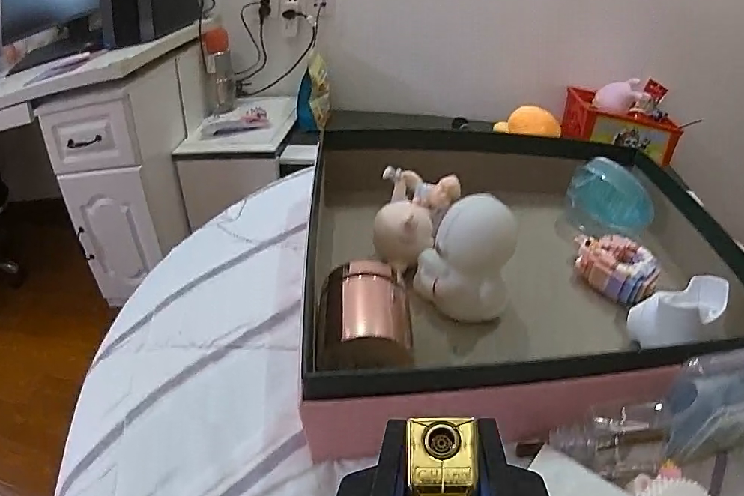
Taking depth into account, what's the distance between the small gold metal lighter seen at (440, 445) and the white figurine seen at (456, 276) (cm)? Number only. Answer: 15.6
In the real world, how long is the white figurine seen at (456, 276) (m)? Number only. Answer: 0.071
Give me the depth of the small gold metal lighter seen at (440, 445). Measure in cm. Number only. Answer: 9.8
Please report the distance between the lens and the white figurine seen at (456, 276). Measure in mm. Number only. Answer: 246
